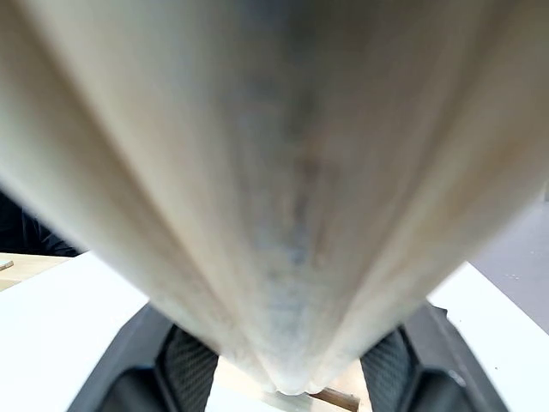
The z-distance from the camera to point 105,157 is 46 mm.
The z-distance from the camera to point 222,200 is 47 mm.
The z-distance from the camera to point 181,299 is 60 mm.
